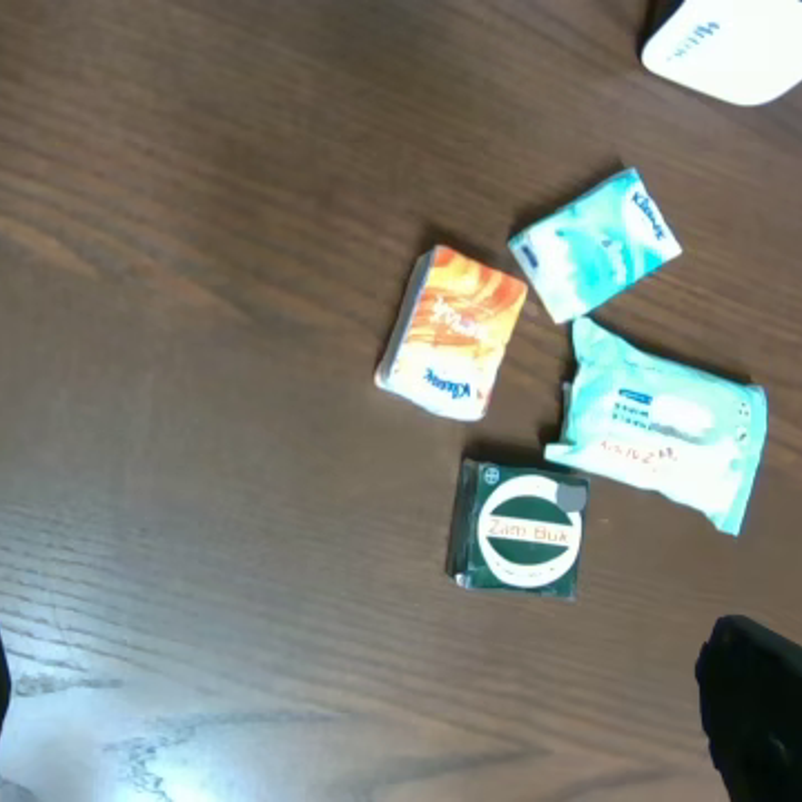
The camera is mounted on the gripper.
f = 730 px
i want the orange packet at <437, 370> where the small teal pack at <600, 243> is. how far left/right, up/down and forward/back in camera terms? Round it.
=> Right 9 cm, up 7 cm, forward 2 cm
Should the teal wipes pouch at <664, 424> go left or right if it is to be horizontally centred in this photo?
=> Left
Is the small teal pack at <600, 243> too wide relative to a 10 cm gripper opening? Yes or no?
=> No
Is the orange packet at <437, 370> less than 9 cm in width? Yes or no?
=> Yes
